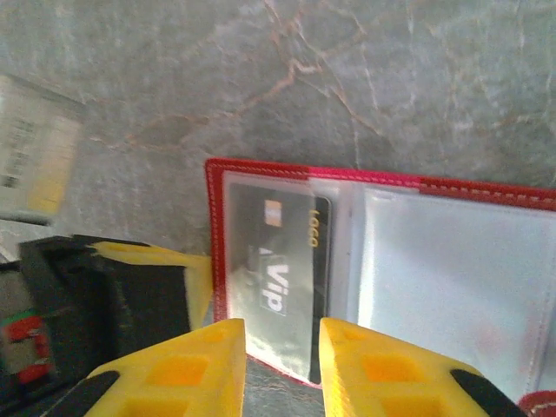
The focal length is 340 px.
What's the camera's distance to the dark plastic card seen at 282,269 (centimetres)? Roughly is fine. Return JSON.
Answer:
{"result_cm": 15}
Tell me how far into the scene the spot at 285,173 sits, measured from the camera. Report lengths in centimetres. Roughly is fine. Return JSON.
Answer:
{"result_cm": 14}
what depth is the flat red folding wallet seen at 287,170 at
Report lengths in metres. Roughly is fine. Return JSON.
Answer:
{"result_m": 0.14}
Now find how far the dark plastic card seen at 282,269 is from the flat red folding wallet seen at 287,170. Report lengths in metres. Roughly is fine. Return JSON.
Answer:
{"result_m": 0.04}
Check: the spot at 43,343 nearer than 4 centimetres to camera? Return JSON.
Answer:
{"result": false}
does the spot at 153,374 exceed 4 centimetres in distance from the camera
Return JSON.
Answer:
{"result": true}
